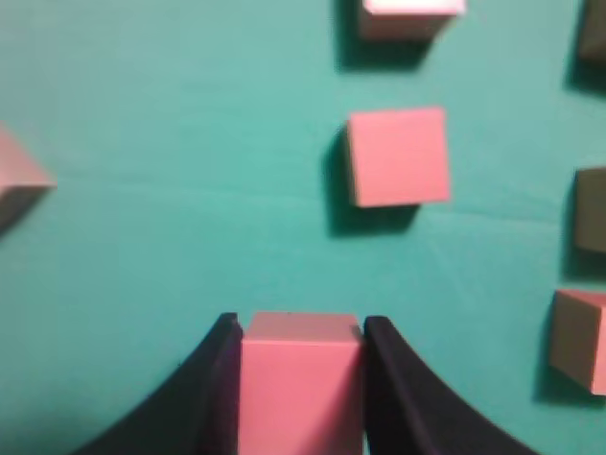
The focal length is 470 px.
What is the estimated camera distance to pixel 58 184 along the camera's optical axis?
17.6cm

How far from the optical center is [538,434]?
0.194 m

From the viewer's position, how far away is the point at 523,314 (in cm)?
18.6

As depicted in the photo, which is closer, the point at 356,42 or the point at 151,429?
the point at 151,429

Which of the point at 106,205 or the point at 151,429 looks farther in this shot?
the point at 106,205

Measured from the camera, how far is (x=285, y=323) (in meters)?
0.129

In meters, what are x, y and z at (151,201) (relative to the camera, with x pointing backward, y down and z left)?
(-0.177, -0.010, 0.057)

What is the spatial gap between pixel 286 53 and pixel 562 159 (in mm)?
111

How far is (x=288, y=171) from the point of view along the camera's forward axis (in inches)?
6.94

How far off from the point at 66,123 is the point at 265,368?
0.122 metres

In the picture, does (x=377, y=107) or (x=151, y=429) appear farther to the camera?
(x=377, y=107)

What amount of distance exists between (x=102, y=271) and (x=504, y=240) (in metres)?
0.154

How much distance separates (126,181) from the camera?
17.6 centimetres

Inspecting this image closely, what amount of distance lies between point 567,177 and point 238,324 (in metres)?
0.140

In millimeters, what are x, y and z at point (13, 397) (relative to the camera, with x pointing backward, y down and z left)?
(-185, 65, 111)

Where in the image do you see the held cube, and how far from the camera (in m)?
(301, 381), 0.109 m

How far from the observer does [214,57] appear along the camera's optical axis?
0.558 ft

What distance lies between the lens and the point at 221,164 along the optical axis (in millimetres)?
176
